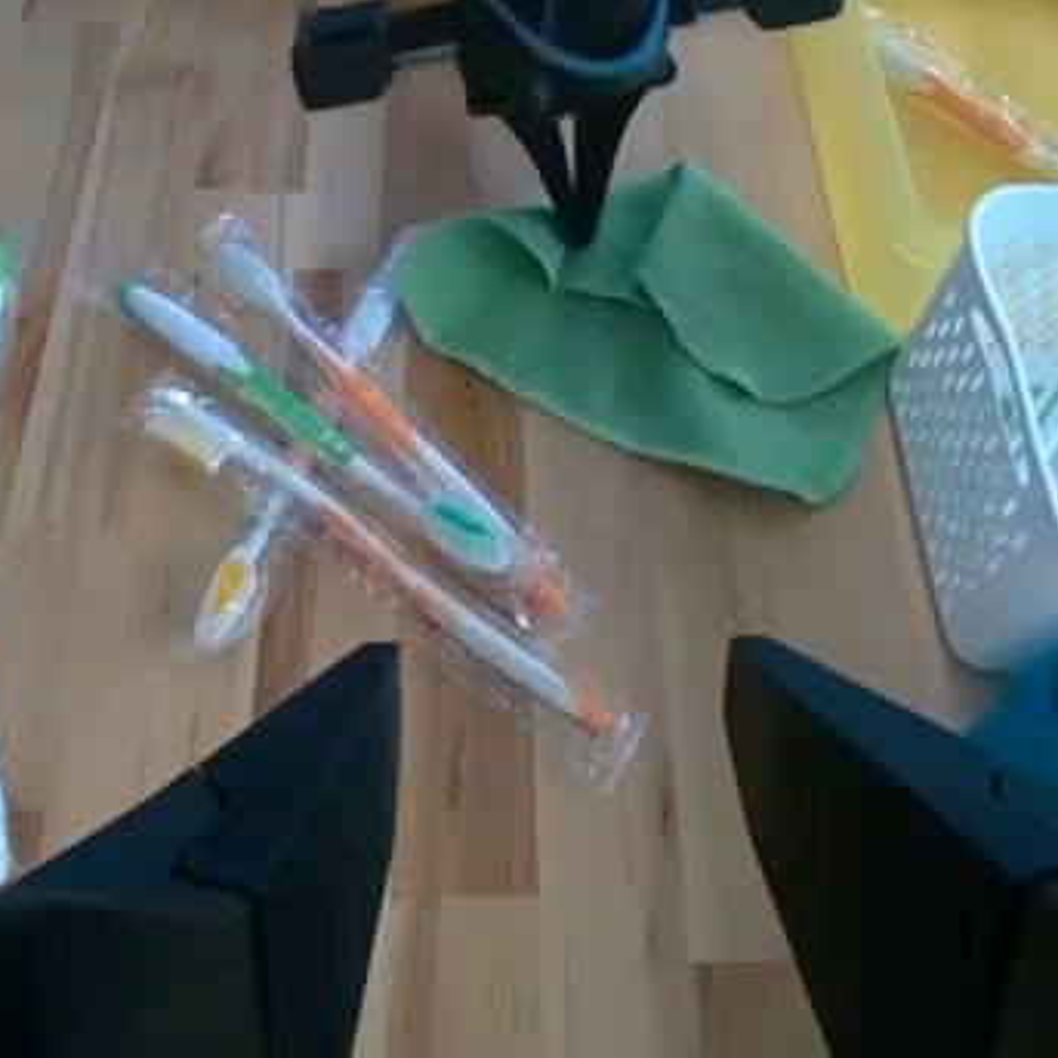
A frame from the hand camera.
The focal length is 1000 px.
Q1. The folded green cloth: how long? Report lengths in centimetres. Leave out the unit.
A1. 17.8

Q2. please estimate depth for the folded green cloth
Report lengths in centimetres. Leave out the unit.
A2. 38.0

